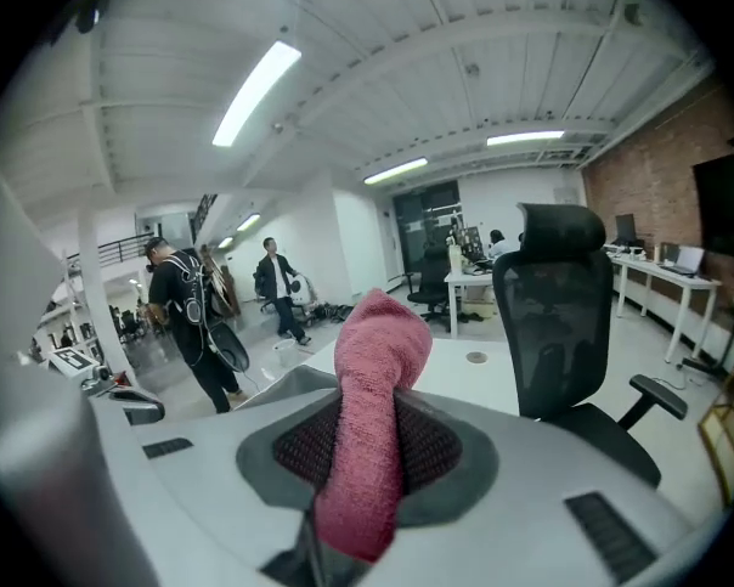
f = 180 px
Q1. From this vantage point, how far off is pixel (424, 175)? Round it.
A1. Approx. 3.9 metres.

Q2. From this vantage point, how far off is pixel (356, 181)? Round it.
A2. Approx. 3.7 metres.

Q3. From this vantage point, how far off is pixel (310, 332)? Round it.
A3. Approx. 3.0 metres.

Q4. From this vantage point, how far off is pixel (338, 293)? Round it.
A4. Approx. 3.6 metres.

